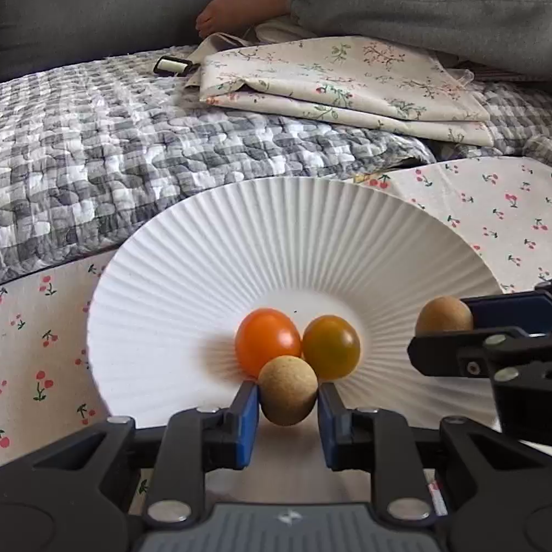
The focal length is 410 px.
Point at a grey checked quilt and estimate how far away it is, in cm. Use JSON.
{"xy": [49, 156], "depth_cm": 27.1}
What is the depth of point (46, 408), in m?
0.186
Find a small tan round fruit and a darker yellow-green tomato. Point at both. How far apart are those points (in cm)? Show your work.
Small tan round fruit: pixel (288, 391), depth ~ 14.2 cm
Darker yellow-green tomato: pixel (331, 345), depth ~ 19.4 cm
Offset in the image plane ~ 2.3 cm
Depth offset = 19.4 - 14.2 = 5.2 cm
Total distance = sqrt(offset in the image plane**2 + depth offset**2) = sqrt(2.3**2 + 5.2**2) = 5.7 cm
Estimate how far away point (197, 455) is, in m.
0.080
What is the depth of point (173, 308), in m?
0.212
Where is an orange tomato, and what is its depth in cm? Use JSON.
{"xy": [266, 338], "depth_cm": 19.2}
